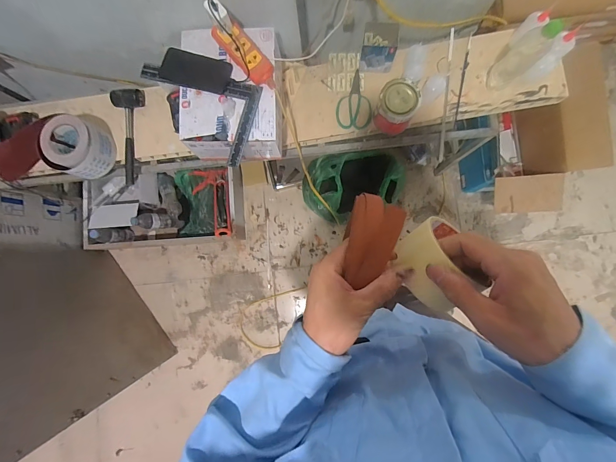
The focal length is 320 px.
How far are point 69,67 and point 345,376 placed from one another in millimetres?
1275

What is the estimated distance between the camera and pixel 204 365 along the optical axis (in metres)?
1.329

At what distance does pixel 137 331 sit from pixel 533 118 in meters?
1.717

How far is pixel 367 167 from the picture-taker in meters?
1.173

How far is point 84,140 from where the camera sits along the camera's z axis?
818 millimetres

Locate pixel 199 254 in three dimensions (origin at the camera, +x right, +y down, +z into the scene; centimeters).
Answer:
(-46.8, 10.1, 136.2)

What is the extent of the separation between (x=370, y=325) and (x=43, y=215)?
3.959 feet

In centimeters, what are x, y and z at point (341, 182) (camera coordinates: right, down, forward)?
(12.3, -17.7, 114.9)

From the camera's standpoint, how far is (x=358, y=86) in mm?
870

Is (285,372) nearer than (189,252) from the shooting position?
Yes

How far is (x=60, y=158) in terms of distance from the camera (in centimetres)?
80.7

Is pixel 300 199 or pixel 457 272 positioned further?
pixel 300 199

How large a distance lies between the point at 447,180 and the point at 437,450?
1.248 m

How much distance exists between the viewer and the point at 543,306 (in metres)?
0.232

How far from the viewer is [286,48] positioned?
0.858m

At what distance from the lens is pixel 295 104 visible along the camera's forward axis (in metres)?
0.883

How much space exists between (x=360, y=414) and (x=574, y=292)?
4.569 feet

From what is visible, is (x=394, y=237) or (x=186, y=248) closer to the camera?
(x=394, y=237)

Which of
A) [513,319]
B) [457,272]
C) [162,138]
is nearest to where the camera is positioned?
[513,319]

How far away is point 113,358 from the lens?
3.362 ft

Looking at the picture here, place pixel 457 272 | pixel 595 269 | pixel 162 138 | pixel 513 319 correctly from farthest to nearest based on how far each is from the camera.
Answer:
1. pixel 595 269
2. pixel 162 138
3. pixel 457 272
4. pixel 513 319

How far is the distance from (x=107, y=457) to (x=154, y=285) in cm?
70.6

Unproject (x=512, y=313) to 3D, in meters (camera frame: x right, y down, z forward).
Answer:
(0.156, 0.063, 0.241)
